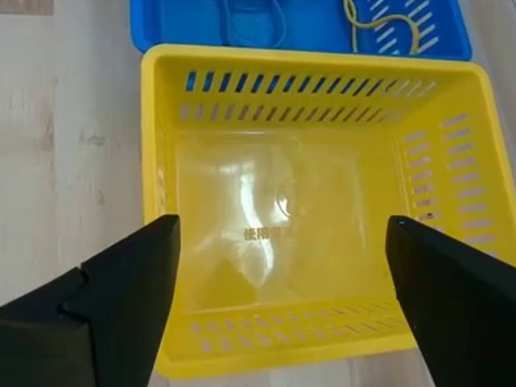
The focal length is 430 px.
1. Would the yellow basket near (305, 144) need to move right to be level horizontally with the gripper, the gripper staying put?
No.
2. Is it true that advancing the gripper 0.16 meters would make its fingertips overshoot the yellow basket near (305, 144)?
Yes.
